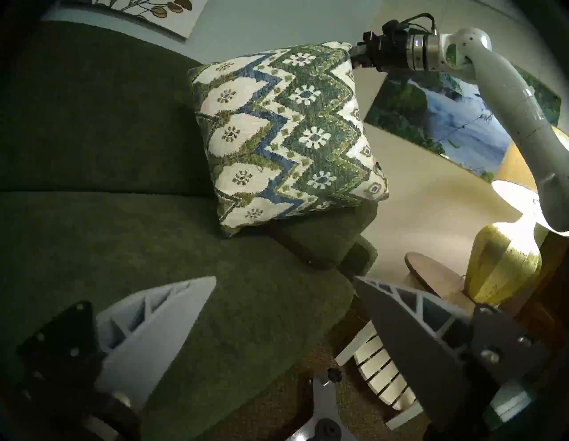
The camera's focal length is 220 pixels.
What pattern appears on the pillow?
The pillow has zigzag bands with flower-like motifs.
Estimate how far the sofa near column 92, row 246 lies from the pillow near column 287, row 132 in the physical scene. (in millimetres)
426
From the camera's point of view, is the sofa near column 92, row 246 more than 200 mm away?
yep
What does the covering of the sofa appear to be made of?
Soft woven fabric
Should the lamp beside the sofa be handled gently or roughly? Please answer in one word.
Gently
